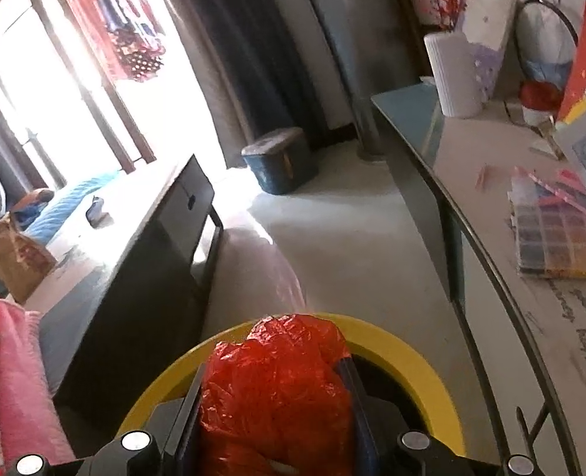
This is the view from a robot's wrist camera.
Tell me the distance from the viewpoint to the red bag near (277, 431).
[A] 68.1 centimeters
[B] 33.2 centimeters
[C] 16.2 centimeters
[D] 7.9 centimeters
Answer: D
Compare the depth of the surface at (210, 240) and the surface at (44, 262). Which is farther?
[A] the surface at (210, 240)
[B] the surface at (44, 262)
Answer: A
Along the optical axis, what's the offset from the surface at (554, 398) to the surface at (369, 225)?
[A] 107.6 centimeters
[B] 228.5 centimeters
Answer: A
distance camera the surface at (329, 69)
[A] 179.0 centimeters
[B] 83.1 centimeters
[C] 121.9 centimeters
[D] 56.6 centimeters
Answer: A
So how far away from us is the surface at (479, 260) in this picture?
[A] 20.1 centimeters
[B] 4.4 centimeters
[C] 42.7 centimeters
[D] 9.4 centimeters
Answer: C
I want to know how far the surface at (217, 394) is from the camera.
[A] 5.9 centimeters
[B] 8.9 centimeters
[C] 2.6 centimeters
[D] 3.9 centimeters
Answer: B
